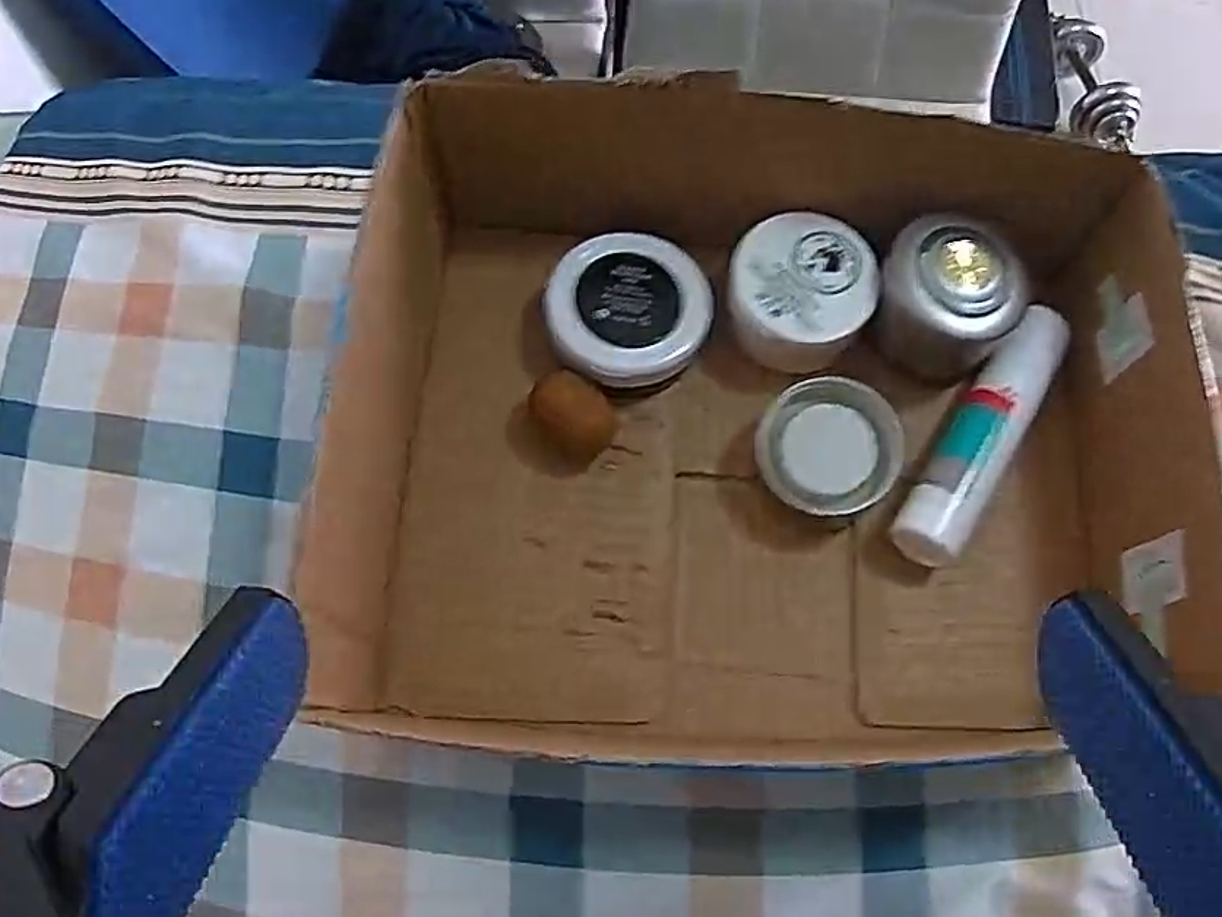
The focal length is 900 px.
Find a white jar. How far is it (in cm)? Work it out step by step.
Position in the image: (803, 277)
Edge pixels: (803, 211), (803, 372)
Apparent span = 372 - 211 = 161 px
True span ≈ 7.5 cm
Depth = focal length × true span / apparent span = 900 × 7.5 / 161 = 41.9 cm
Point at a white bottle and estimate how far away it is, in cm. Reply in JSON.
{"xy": [981, 435], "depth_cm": 38.3}
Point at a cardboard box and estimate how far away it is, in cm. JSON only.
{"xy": [640, 606], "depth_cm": 36.8}
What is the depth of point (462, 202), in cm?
42.3
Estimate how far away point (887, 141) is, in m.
0.38
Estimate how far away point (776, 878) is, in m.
0.32
